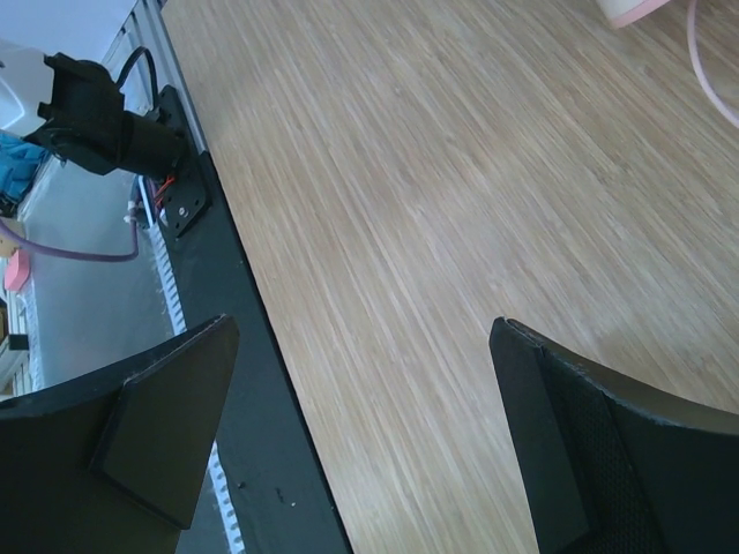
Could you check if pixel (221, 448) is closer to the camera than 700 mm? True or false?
true
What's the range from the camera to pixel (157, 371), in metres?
0.093 m
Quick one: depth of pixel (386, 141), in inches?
13.7 in
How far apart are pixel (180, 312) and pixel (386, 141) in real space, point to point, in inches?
11.4 in
